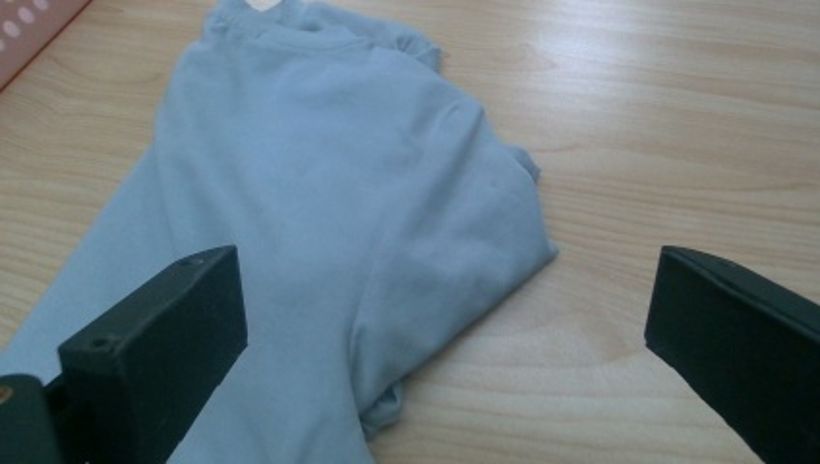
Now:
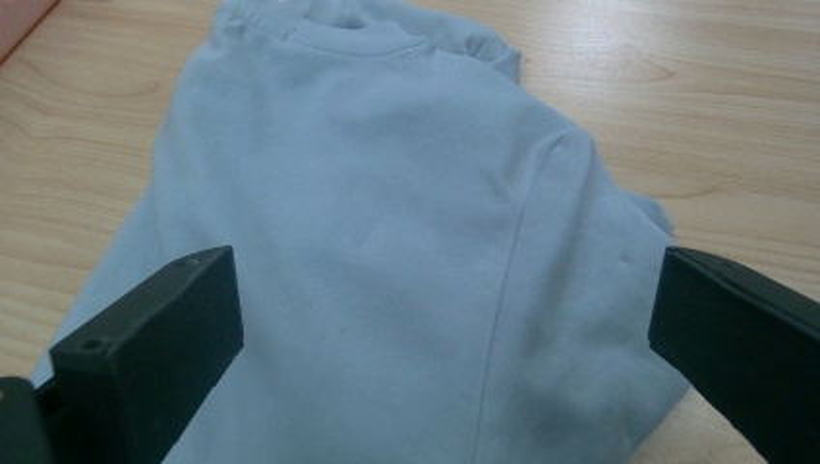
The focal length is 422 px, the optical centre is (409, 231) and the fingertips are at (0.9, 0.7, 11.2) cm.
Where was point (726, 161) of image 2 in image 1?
[587, 126]
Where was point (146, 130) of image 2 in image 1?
[147, 108]
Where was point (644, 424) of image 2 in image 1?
[493, 288]
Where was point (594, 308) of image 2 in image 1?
[466, 215]
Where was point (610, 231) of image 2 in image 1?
[486, 167]
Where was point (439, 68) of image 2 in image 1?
[375, 59]
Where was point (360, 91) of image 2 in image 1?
[313, 75]
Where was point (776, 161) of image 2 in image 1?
[623, 126]
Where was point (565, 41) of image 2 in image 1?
[478, 41]
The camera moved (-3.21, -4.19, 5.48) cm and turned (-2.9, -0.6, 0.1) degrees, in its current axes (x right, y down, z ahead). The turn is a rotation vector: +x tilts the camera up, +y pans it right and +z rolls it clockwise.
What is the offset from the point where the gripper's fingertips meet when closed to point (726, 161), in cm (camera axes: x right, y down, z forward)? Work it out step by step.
Match in image 1: (587, 126)
Lens distortion: small
With the camera's turn undone = (587, 126) rotated by (2.9, 0.6, -0.1) degrees = (595, 102)
Disparity in x = 595 - 726 = -131 px
Pixels from centre = 595 - 409 = 186 px
Depth = (focal length · move right - pixels from centre · move ahead) / disparity = (422 · (-3.21) - 186 · 5.48) / (-131) = (-1354.62 - 1019.28) / (-131) = -2373.9 / (-131) = 18.1 cm
Right of the camera ≈ 13.8 cm
Down from the camera ≈ -3.0 cm
From the fingertips = (right, down, depth) - fingertips = (13.8, -3.0, 18.1) - (0.9, 0.7, 11.2) = (12.9, -3.7, 6.9) cm
Between the fingers? no
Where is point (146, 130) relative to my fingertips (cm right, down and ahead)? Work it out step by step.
Match in image 1: (147, 108)
Lens distortion: small
With the camera's turn undone = (147, 108) rotated by (2.9, 0.6, -0.1) degrees = (149, 86)
Disparity in y = 86 - 130 = -44 px
Pixels from centre = 86 - 231 = -145 px
Depth = (focal length · move down - pixels from centre · move ahead) / disparity = (422 · (-4.19) - (-145) · 5.48) / (-44) = (-1768.18 - (-794.6)) / (-44) = -973.58 / (-44) = 22.1 cm
Right of the camera ≈ -13.9 cm
Down from the camera ≈ -5.4 cm
From the fingertips = (right, down, depth) - fingertips = (-13.9, -5.4, 22.1) - (0.9, 0.7, 11.2) = (-14.8, -6.1, 10.9) cm
Between the fingers? no
